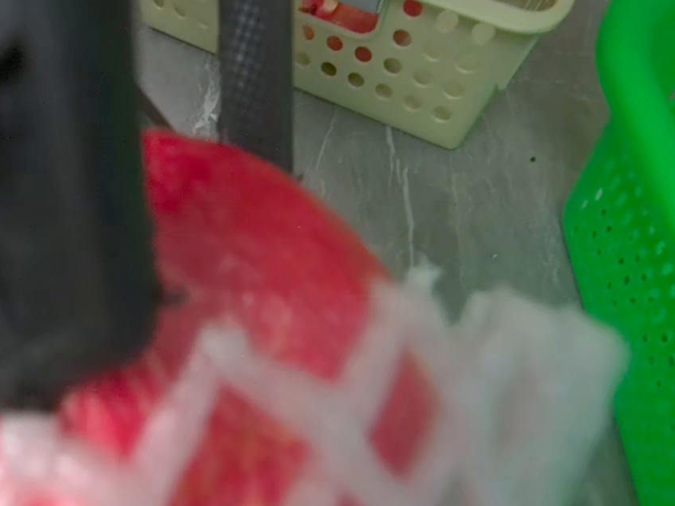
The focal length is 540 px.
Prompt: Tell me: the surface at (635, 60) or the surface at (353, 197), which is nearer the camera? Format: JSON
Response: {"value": "surface at (635, 60)"}

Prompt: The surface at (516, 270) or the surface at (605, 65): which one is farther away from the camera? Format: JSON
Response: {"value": "surface at (516, 270)"}

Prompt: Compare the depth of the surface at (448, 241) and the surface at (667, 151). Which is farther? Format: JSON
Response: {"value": "surface at (448, 241)"}

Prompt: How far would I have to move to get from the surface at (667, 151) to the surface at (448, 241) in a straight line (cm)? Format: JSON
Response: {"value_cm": 10.7}

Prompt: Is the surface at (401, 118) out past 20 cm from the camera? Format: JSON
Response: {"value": true}

